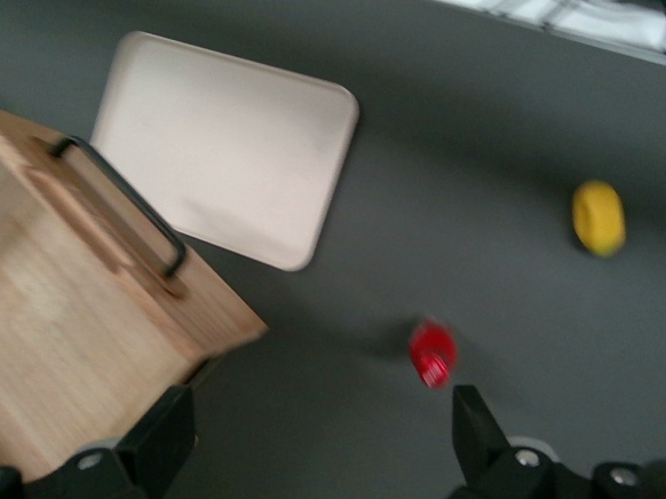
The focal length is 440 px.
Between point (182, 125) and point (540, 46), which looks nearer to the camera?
point (540, 46)

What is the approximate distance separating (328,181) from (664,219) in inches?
17.97

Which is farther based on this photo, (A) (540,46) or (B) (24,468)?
(A) (540,46)

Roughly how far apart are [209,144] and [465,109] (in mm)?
379

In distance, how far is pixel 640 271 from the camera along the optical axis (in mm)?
572

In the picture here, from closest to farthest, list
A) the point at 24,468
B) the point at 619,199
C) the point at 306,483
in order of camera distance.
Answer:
the point at 24,468, the point at 619,199, the point at 306,483

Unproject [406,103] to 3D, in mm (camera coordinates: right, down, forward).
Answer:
(106, -209, 625)

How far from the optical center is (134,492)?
0.081 m

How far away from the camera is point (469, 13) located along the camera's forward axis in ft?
2.012

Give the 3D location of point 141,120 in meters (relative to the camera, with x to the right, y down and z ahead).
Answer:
(-0.298, -0.201, 0.689)

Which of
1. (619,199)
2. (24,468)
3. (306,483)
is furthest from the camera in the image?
(306,483)

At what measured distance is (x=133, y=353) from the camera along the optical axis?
1.391 ft

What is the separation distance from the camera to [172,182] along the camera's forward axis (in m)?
0.680

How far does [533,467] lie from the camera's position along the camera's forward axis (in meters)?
0.091

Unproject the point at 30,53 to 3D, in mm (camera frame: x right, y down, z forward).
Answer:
(-495, -321, 724)

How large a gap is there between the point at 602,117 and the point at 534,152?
101mm

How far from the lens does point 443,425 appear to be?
613 mm

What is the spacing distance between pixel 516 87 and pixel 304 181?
1.070ft

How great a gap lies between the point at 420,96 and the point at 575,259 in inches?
12.22

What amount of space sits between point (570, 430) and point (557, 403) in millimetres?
40

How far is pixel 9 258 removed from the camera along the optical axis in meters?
0.461

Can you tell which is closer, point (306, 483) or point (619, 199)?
point (619, 199)

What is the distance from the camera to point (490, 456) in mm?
103
